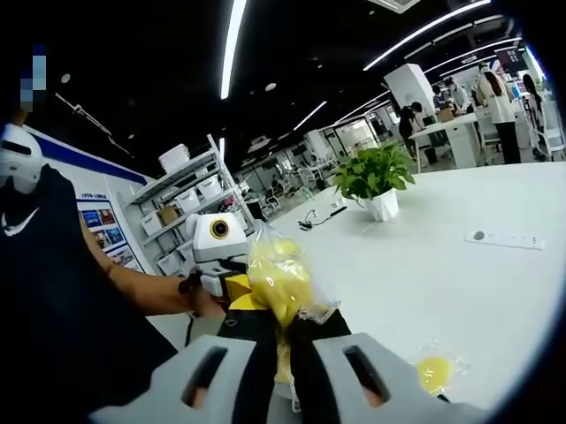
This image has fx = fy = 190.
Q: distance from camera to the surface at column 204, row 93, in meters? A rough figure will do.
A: 2.5
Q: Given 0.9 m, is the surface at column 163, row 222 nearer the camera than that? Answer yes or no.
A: no
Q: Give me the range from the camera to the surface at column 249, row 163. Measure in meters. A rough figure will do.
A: 5.6
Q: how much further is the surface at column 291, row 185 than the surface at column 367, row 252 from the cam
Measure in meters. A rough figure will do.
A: 5.2
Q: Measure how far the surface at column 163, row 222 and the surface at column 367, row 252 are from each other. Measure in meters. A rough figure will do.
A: 2.4
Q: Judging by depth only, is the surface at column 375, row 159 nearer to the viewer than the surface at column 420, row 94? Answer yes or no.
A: yes
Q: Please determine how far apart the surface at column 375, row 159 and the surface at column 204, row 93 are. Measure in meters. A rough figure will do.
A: 3.0
